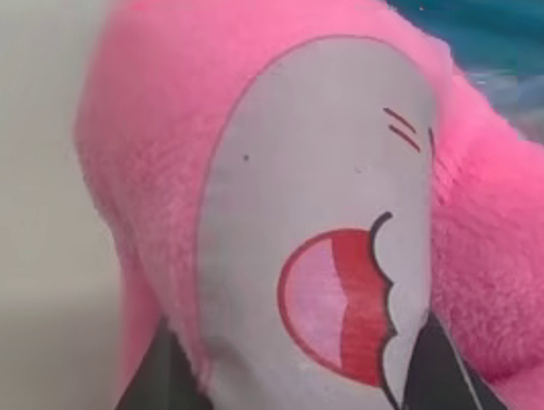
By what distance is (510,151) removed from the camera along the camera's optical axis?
0.331 ft

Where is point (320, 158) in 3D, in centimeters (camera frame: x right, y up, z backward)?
(0.4, 0.4, -6.8)

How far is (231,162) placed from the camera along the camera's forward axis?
2.65 inches

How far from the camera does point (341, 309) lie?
0.063m

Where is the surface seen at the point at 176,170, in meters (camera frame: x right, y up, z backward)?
(-0.008, 0.003, -0.069)

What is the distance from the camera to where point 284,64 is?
0.072 meters

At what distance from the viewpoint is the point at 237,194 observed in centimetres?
6.6

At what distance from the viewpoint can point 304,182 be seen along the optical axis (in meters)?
0.066

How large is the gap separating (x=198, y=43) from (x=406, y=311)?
3.1 centimetres

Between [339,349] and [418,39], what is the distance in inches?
1.63

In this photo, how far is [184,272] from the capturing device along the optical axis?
66 mm

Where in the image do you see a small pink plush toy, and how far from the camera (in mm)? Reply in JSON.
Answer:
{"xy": [357, 219], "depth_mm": 66}

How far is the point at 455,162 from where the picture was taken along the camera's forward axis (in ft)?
0.317

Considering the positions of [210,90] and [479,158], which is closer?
[210,90]
